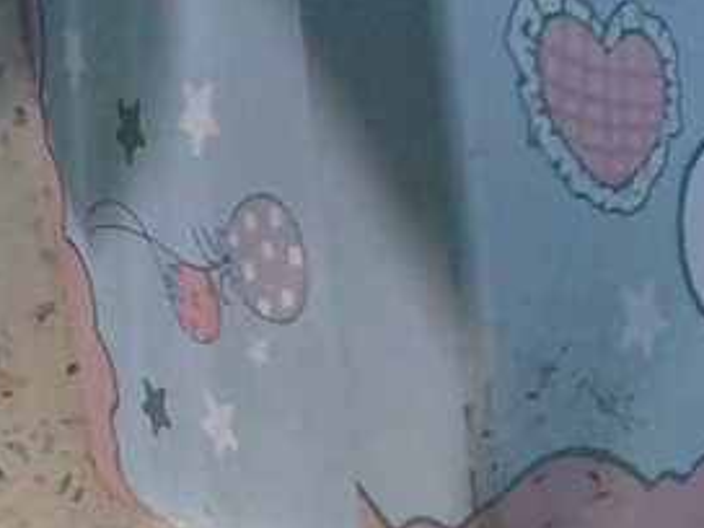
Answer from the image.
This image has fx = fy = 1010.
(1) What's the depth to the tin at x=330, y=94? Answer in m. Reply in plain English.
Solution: The distance from the camera to the tin at x=330, y=94 is 0.077m.
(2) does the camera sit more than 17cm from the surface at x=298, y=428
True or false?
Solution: False
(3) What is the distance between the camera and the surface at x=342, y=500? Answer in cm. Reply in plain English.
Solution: The surface at x=342, y=500 lies at roughly 8.6cm from the camera.
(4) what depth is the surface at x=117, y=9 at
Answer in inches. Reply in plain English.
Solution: The surface at x=117, y=9 sits 4.1in from the camera.
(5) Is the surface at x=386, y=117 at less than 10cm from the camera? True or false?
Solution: True
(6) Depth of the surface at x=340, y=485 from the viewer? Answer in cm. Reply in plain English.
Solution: The depth of the surface at x=340, y=485 is 8.6cm.
